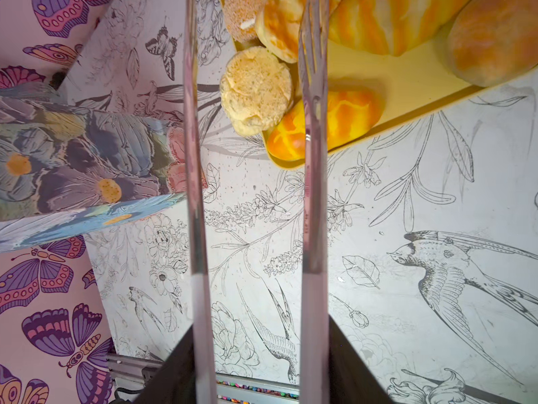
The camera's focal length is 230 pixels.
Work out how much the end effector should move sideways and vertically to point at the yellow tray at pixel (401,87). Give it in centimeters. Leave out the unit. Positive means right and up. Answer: 13.4, 7.9
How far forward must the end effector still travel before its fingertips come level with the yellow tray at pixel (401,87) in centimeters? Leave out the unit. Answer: 18.6
